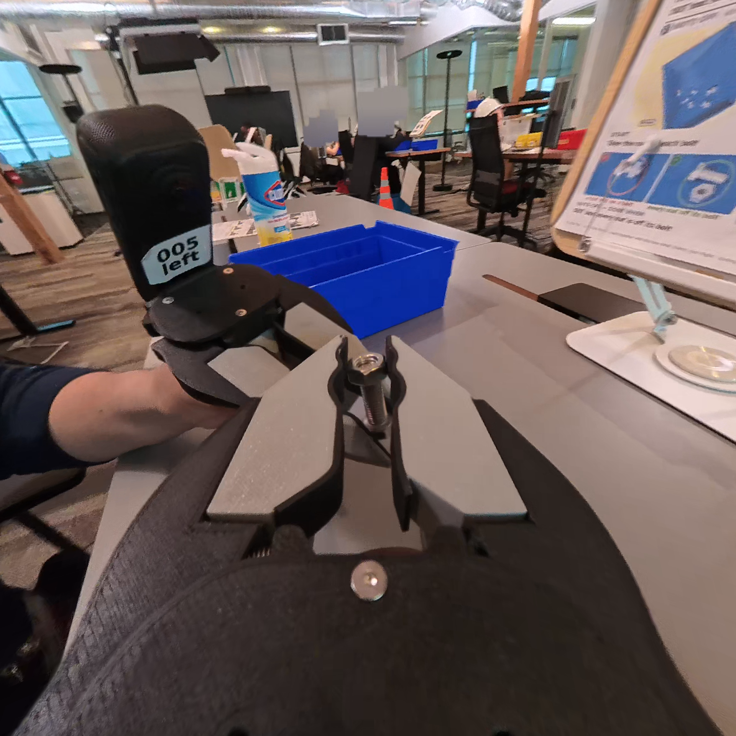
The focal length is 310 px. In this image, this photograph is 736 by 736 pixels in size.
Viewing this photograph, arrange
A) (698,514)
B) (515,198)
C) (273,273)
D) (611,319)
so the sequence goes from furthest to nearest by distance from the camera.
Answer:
(515,198) → (273,273) → (611,319) → (698,514)

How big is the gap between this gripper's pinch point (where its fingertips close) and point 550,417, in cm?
23.9

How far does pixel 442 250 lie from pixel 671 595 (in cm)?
38.8

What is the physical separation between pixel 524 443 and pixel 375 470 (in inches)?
8.06

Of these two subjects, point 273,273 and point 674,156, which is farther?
point 273,273

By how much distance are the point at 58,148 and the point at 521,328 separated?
752.0 cm

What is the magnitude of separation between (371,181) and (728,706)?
7.757 ft

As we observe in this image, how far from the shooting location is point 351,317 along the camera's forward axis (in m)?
0.41

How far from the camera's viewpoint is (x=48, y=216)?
4086 mm

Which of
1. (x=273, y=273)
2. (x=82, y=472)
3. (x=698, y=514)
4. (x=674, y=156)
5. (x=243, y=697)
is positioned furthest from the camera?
(x=273, y=273)

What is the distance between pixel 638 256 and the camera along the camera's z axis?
271mm

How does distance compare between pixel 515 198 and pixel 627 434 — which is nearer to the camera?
pixel 627 434

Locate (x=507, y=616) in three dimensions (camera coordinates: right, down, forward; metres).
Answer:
(0.021, 0.037, 0.046)

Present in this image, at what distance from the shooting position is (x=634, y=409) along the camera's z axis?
29.9cm

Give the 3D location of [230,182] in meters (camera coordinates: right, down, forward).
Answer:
(-0.726, -0.981, 1.635)

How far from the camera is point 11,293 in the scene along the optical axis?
10.286ft

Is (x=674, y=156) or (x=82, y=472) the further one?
(x=82, y=472)

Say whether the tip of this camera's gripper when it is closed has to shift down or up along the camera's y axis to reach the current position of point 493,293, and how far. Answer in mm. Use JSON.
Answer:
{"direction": "up", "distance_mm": 112}

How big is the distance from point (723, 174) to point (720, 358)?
0.646 ft

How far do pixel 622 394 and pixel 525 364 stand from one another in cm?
9.4

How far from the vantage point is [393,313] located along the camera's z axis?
44.6 centimetres

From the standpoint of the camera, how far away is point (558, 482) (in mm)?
70

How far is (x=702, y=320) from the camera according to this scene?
1.345 feet

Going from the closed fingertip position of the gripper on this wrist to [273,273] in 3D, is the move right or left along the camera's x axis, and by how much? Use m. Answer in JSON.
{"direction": "left", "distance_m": 0.159}

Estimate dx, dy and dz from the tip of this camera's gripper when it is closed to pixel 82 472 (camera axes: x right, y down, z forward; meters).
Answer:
(-0.346, 0.141, 0.223)

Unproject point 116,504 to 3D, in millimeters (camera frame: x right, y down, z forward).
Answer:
(-215, 117, 264)

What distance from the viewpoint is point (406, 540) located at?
0.723 ft
